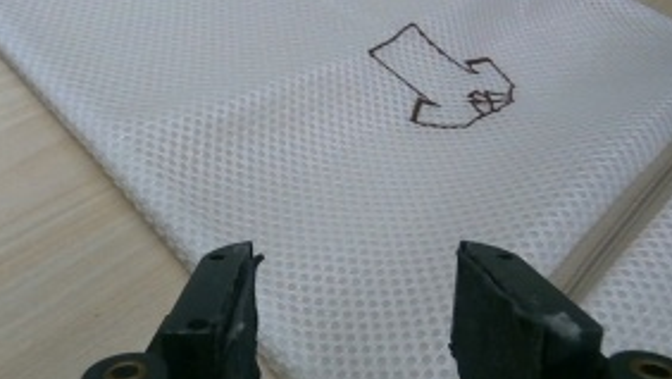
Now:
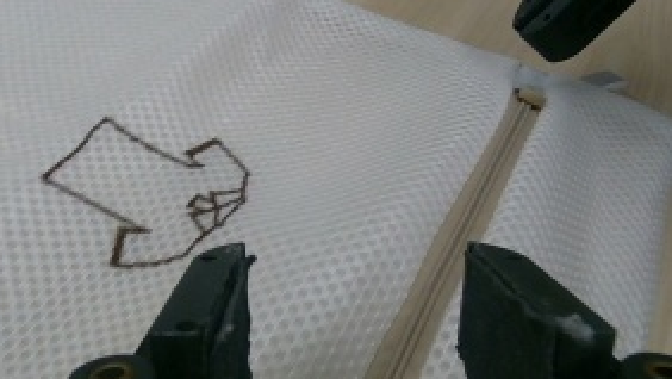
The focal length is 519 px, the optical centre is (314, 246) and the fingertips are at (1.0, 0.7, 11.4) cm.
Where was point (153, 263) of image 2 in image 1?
[442, 126]
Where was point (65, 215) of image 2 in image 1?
[383, 80]
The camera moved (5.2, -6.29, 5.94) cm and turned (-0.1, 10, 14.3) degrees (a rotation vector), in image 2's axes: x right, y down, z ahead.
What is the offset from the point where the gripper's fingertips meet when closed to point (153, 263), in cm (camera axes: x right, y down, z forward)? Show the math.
Match in image 1: (442, 126)
Lens distortion: small
Without the rotation = (442, 126) rotated by (0.1, -10, -14.3) degrees = (317, 111)
Disparity in x = 317 − 153 = 164 px
Pixels from centre = 317 − 314 = 3 px
Depth = (focal length × move right − pixels from centre × move ahead) / disparity = (519 × 5.2 − 3 × 5.94) / 164 = (2698.8 − 17.82) / 164 = 2680.98 / 164 = 16.3 cm
Right of the camera = (x − centre x) × depth / focal length = (153 − 314) × 16.3 / 519 = -5.1 cm
Down from the camera = (y − centre y) × depth / focal length = (263 − 246) × 16.3 / 519 = 0.5 cm
From the fingertips = (right, down, depth) − fingertips = (-5.1, 0.5, 16.3) − (1.0, 0.7, 11.4) = (-6.1, -0.2, 4.9) cm
Between the fingers? no
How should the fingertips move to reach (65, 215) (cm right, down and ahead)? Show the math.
Match in image 1: (383, 80)
Lens distortion: small
Without the rotation = (383, 80) rotated by (0.1, -10, -14.3) degrees = (250, 79)
Disparity in x = 250 − 65 = 185 px
Pixels from centre = 250 − 314 = -64 px
Depth = (focal length × move right − pixels from centre × move ahead) / disparity = (519 × 5.2 − (-64) × 5.94) / 185 = (2698.8 − (-380.16)) / 185 = 3078.96 / 185 = 16.6 cm
Right of the camera = (x − centre x) × depth / focal length = (65 − 314) × 16.6 / 519 = -8.0 cm
Down from the camera = (y − centre y) × depth / focal length = (215 − 246) × 16.6 / 519 = -1.0 cm
From the fingertips = (right, down, depth) − fingertips = (-8.0, -1.0, 16.6) − (1.0, 0.7, 11.4) = (-9.0, -1.7, 5.2) cm
Between the fingers? no
